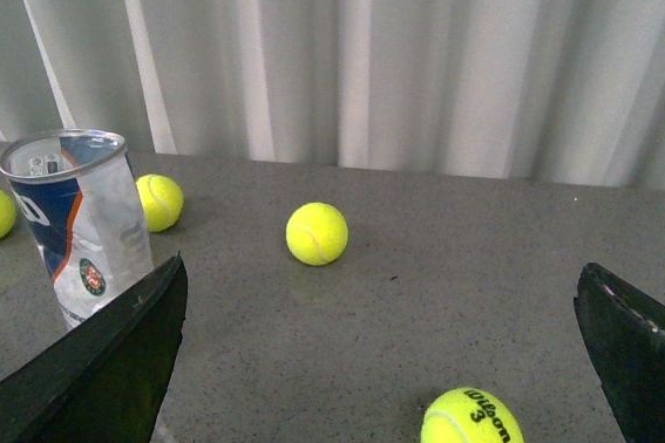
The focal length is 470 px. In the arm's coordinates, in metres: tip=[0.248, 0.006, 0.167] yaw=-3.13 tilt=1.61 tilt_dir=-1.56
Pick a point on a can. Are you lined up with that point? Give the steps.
Can: at (70, 177)
Spot straight below the gripper: below the picture
Error right in the picture: about -0.189 m
Error up in the picture: about 0.193 m
Picture right, in the arm's axes = (cos(yaw), sin(yaw)) = (cos(-3.13), sin(-3.13)) = (-1.000, -0.012)
Picture up, in the arm's axes = (-sin(yaw), cos(yaw)) = (0.012, -1.000)
Move = error right * picture right + error up * picture up = -0.189 * (-1.000, -0.012) + 0.193 * (0.012, -1.000) = (0.191, -0.191) m
Target = tip + move = (0.248, 0.006) + (0.191, -0.191) = (0.439, -0.185) m
Length of the move = sqrt(0.191^2 + (-0.191)^2) = 0.270 m
Lined up (within 0.02 m)? 0.270 >= 0.02, so no
